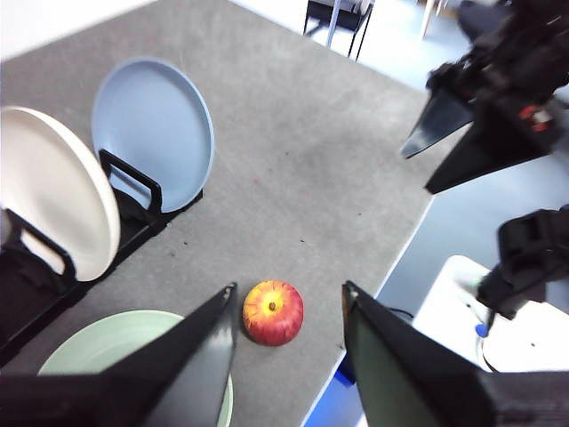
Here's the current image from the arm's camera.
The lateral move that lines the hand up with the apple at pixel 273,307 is 2.1 centimeters to the left.
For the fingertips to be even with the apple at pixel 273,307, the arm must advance 28.2 centimeters.
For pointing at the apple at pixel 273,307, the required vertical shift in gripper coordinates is down.
